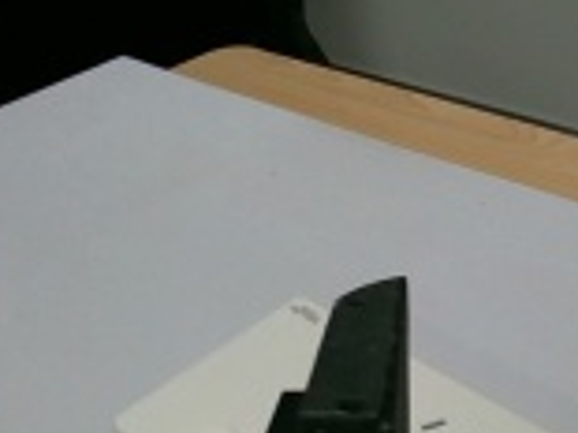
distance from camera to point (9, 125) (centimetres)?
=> Roughly 55.7 centimetres.
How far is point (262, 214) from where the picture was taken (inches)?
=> Roughly 16.5 inches.
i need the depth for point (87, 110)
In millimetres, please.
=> Roughly 561 millimetres.
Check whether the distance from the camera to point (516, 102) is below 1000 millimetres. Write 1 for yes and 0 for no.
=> 0
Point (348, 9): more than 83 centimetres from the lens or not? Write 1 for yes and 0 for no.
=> 1
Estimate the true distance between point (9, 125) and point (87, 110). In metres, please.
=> Roughly 0.048 metres.
